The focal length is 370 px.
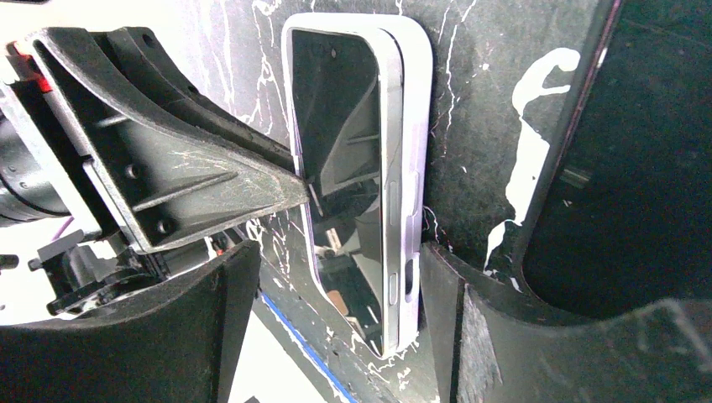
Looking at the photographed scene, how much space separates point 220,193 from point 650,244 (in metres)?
0.16

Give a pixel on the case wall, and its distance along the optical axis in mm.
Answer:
(412,126), 117 mm

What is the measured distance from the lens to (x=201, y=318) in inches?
3.67

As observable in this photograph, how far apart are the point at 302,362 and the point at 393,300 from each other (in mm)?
248

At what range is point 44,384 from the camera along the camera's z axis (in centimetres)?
5.0

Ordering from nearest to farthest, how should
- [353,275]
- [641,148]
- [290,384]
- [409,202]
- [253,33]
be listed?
[641,148] < [409,202] < [353,275] < [253,33] < [290,384]

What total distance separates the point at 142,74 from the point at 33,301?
0.853 ft

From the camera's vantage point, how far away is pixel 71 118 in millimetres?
144

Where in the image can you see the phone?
(337, 109)

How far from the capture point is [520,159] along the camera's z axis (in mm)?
106

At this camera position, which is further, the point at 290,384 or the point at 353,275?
the point at 290,384

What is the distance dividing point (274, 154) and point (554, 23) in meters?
0.14

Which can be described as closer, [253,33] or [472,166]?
[472,166]

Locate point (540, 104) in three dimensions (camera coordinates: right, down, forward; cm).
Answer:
(4.9, -2.7, 9.6)

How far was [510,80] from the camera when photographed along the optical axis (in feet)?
0.33

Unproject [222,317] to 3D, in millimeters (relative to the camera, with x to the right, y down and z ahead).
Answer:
(-40, 33, 108)

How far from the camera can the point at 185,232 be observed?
17.4cm

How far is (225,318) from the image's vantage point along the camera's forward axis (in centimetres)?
11.0

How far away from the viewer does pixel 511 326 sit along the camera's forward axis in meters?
0.06
